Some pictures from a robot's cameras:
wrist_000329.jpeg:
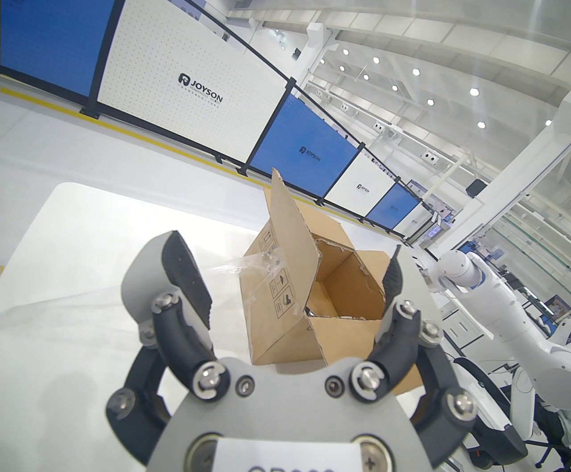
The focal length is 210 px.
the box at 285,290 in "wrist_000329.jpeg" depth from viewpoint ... 0.3 m
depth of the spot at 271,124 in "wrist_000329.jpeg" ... 2.3 m
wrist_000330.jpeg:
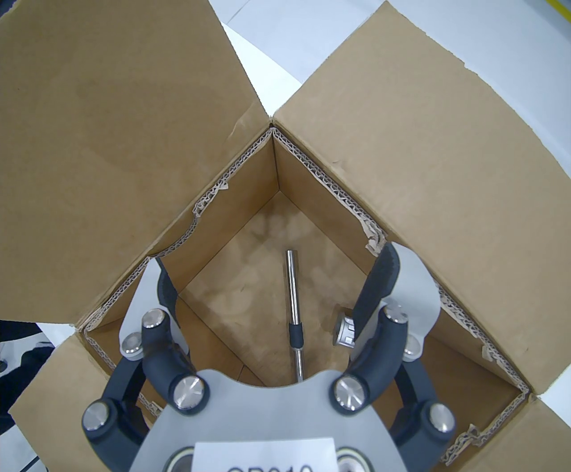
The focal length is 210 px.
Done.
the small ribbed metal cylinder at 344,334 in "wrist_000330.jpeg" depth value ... 0.3 m
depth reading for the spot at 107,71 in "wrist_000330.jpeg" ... 0.1 m
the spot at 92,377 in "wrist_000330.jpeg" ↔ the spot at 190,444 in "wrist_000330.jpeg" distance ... 0.2 m
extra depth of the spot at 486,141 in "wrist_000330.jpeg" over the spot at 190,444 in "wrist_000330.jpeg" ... 0.1 m
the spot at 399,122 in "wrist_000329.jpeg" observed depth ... 6.3 m
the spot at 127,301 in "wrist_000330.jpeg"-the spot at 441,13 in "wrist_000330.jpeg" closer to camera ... The spot at 127,301 in "wrist_000330.jpeg"
